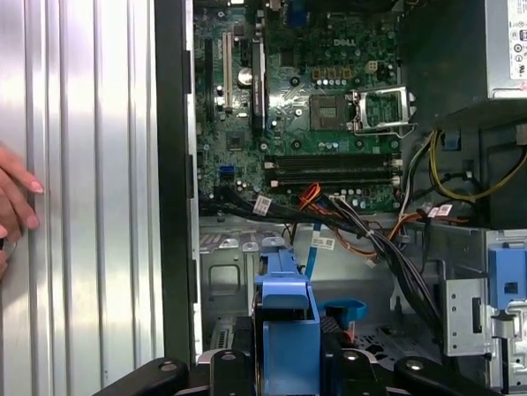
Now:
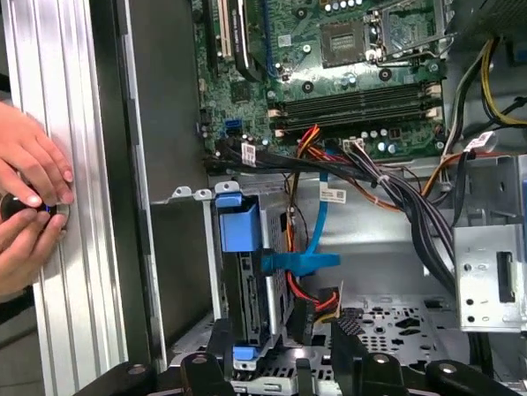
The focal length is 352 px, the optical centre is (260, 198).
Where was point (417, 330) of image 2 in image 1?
[383, 354]
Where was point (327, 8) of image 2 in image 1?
[319, 82]
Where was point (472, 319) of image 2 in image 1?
[455, 346]
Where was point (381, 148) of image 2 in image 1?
[355, 204]
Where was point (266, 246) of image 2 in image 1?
hidden
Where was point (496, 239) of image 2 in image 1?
[471, 289]
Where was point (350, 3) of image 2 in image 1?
[337, 82]
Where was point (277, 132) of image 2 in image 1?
[273, 183]
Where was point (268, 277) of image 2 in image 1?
hidden
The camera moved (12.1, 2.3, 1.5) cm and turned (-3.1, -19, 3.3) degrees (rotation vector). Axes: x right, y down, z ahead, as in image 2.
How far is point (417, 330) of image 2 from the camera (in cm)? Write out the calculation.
In image 1: (383, 354)
Lens distortion: small
With the camera's turn undone = (383, 354) rotated by (3.1, 19, -3.3) degrees = (543, 348)
Disparity in x = 543 - 417 = 126 px
Pixels from centre = 543 - 260 = 283 px
Depth = (focal length · move right - pixels from centre · move ahead) / disparity = (352 · 12.1 - 283 · 1.5) / 126 = (4259.2 - 424.5) / 126 = 3834.7 / 126 = 30.4 cm
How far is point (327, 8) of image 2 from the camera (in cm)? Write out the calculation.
In image 1: (319, 82)
Lens distortion: small
With the camera's turn undone = (319, 82) rotated by (3.1, 19, -3.3) degrees = (445, 37)
Disparity in x = 445 - 327 = 118 px
Pixels from centre = 445 - 260 = 185 px
Depth = (focal length · move right - pixels from centre · move ahead) / disparity = (352 · 12.1 - 185 · 1.5) / 118 = (4259.2 - 277.5) / 118 = 3981.7 / 118 = 33.7 cm
